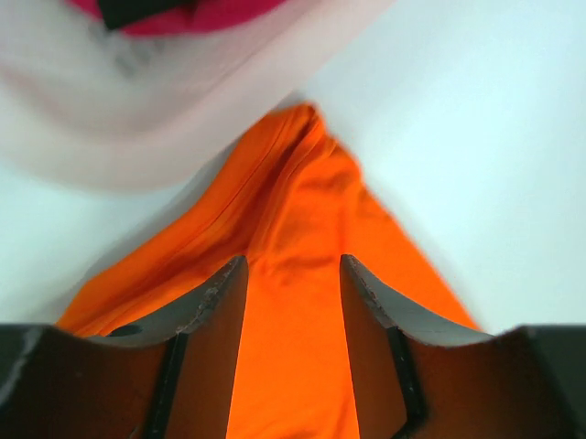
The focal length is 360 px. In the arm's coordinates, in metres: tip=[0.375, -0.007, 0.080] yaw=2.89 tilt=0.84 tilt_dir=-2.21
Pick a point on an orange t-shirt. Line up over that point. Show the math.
Orange t-shirt: at (287, 203)
Spot straight below the gripper: (258, 243)
Error right in the picture ≈ 0.019 m
Error up in the picture ≈ 0.020 m
Picture right, in the arm's axes = (cos(yaw), sin(yaw)) = (cos(2.89), sin(2.89)) = (-0.969, 0.249)
Picture up, in the arm's axes = (-sin(yaw), cos(yaw)) = (-0.249, -0.969)
Move = error right * picture right + error up * picture up = 0.019 * (-0.969, 0.249) + 0.020 * (-0.249, -0.969) = (-0.023, -0.015) m
New position = tip + move = (0.375, -0.007) + (-0.023, -0.015) = (0.352, -0.022) m
Distance to move = sqrt((-0.023)^2 + (-0.015)^2) = 0.027 m
Lined up before moving (within 0.02 m)? 0.027 >= 0.02, so no
